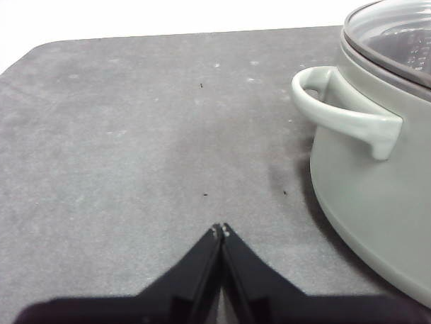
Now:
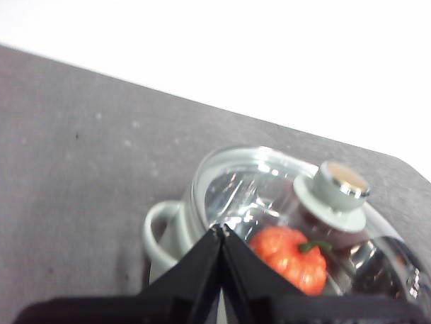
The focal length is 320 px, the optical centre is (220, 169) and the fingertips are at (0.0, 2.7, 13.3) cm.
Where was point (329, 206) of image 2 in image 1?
out of view
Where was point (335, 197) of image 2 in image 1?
out of view
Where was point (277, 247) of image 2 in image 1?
out of view
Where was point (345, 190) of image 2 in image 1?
out of view
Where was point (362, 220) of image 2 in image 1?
out of view
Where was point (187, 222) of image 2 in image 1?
[353, 82]
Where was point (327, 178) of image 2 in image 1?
out of view
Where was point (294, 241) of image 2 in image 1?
out of view
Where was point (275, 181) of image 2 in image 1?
out of view
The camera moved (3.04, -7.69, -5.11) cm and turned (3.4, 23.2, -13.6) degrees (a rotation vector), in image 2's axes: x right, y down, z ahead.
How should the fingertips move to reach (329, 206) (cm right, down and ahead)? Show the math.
In image 1: out of view, so can't triangulate
Depth ≈ 27.3 cm
Right of the camera = (x − centre x) × depth ÷ focal length = (329 − 220) × 27.3 ÷ 320 = 9.3 cm
Down from the camera = (y − centre y) × depth ÷ focal length = (206 − 169) × 27.3 ÷ 320 = 3.2 cm
Offset = (right, down, depth) − fingertips = (9.3, 3.2, 27.3) − (0.0, 2.7, 13.3) = (9.3, 0.5, 14.0) cm
If I closed now, would that point be between the fingertips? no
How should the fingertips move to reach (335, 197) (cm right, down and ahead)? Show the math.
In image 1: out of view, so can't triangulate
Depth ≈ 26.7 cm
Right of the camera = (x − centre x) × depth ÷ focal length = (335 − 220) × 26.7 ÷ 320 = 9.6 cm
Down from the camera = (y − centre y) × depth ÷ focal length = (197 − 169) × 26.7 ÷ 320 = 2.3 cm
Offset = (right, down, depth) − fingertips = (9.6, 2.3, 26.7) − (0.0, 2.7, 13.3) = (9.6, -0.4, 13.4) cm
If I closed now, would that point be between the fingertips? no
